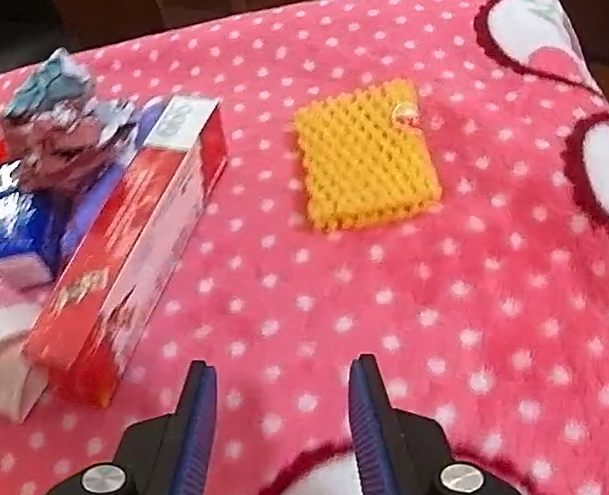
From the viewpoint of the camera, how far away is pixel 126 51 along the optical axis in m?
0.338

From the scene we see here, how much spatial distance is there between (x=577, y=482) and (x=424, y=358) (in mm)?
69

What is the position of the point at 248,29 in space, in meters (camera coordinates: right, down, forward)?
(-0.034, -0.133, 0.321)

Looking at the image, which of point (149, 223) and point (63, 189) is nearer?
point (149, 223)

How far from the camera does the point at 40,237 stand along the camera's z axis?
0.233 m

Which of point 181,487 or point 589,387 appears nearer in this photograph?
point 181,487

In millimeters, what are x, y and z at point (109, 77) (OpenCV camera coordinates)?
(-127, -111, 336)

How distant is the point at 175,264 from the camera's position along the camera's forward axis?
0.234 metres

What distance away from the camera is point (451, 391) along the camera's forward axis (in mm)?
177

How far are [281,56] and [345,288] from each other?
0.160 metres

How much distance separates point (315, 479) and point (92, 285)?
101mm

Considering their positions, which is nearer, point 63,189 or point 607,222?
point 607,222

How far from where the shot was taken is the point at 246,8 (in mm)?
1425

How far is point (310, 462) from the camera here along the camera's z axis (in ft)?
0.565

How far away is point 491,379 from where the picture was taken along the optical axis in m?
0.176

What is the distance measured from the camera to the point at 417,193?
21.7cm

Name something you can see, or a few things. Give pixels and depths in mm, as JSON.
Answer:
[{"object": "red toothpaste box", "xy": [135, 249], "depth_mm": 196}]

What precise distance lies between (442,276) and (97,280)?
0.417ft
